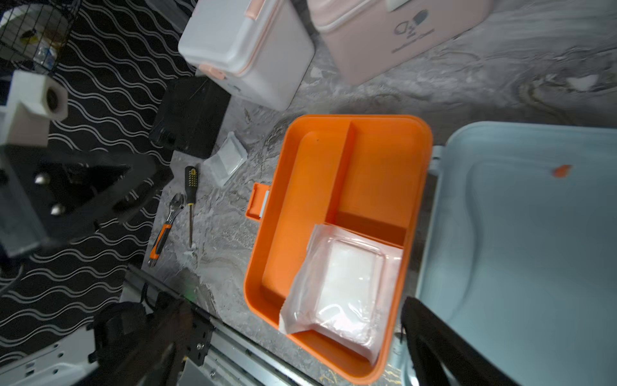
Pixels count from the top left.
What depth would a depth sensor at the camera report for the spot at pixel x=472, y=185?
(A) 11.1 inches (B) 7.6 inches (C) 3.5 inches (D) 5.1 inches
(B)
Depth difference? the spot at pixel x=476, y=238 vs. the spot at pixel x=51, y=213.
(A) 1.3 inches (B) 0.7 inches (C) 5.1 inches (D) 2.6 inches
(A)
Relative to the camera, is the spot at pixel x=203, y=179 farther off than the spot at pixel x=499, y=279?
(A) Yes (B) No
(A)
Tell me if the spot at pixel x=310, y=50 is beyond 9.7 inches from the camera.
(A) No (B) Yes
(B)
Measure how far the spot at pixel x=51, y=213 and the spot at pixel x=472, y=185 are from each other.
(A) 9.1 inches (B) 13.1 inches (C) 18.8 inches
(B)
